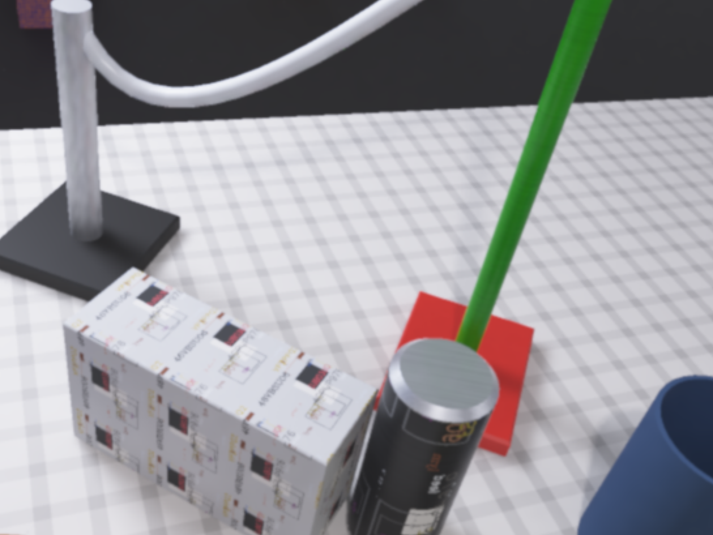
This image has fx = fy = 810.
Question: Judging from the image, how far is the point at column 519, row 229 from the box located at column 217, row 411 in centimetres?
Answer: Roughly 20.8 cm

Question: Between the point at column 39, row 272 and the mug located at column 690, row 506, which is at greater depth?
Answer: The point at column 39, row 272

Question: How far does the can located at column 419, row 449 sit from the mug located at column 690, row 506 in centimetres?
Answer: Roughly 13.7 cm

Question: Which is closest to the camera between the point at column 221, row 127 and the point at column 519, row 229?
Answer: The point at column 519, row 229

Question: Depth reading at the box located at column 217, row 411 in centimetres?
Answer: Roughly 39.4 cm

